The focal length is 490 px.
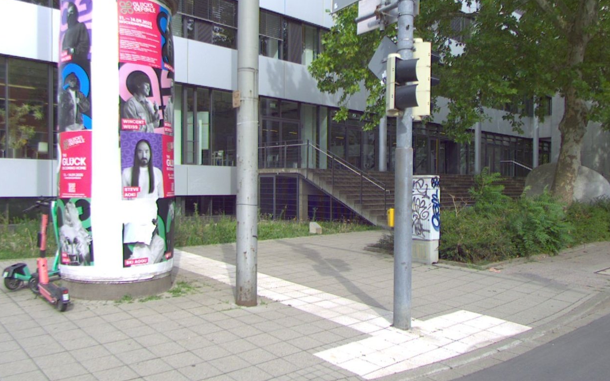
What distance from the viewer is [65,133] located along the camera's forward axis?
607 centimetres

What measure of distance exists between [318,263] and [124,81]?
457 cm

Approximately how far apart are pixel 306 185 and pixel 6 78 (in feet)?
34.6

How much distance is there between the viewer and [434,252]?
9210 mm

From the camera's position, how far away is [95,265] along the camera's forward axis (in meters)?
5.97

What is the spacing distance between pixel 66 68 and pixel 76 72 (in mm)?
303

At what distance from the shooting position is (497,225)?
988 centimetres

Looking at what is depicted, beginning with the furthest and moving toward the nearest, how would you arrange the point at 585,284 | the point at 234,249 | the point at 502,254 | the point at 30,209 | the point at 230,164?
1. the point at 230,164
2. the point at 234,249
3. the point at 502,254
4. the point at 585,284
5. the point at 30,209

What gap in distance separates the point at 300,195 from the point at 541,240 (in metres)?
9.40

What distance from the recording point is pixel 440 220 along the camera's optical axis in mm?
9311

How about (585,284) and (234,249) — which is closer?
(585,284)

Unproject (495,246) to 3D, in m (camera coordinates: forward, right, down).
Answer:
(9.44, 3.60, 1.02)

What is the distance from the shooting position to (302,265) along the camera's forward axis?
28.0 ft

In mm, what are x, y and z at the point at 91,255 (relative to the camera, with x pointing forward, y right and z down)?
(5962, -2655, 785)

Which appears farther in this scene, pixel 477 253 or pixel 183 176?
pixel 183 176

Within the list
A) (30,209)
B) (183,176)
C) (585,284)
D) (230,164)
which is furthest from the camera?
(230,164)

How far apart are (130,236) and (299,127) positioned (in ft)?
58.3

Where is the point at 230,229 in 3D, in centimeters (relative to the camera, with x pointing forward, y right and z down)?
(1317, -204, 103)

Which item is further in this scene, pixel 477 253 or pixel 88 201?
pixel 477 253

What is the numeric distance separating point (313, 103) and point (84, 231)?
19207 mm

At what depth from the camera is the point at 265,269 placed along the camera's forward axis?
321 inches

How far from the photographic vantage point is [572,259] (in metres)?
10.1

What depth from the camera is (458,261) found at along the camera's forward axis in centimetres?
912
